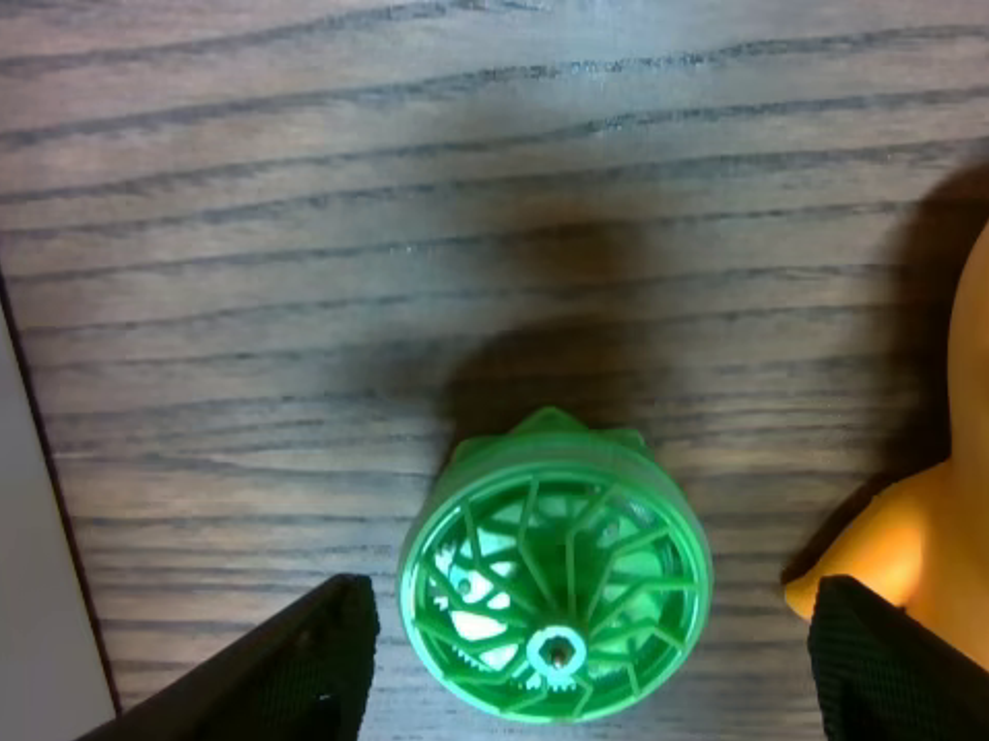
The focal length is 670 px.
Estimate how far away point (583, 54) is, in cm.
10.9
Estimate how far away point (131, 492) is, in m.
0.125
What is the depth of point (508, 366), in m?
0.122
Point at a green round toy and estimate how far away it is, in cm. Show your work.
Pixel: (558, 560)
Edges: (411, 641), (686, 504)
Span in pixels = sqrt((686 - 411)**2 + (641 - 504)**2) = 307 px
Real span ~ 4.9 cm
Depth = focal length * real span / span in pixels = 670 * 4.9 / 307 = 10.7 cm
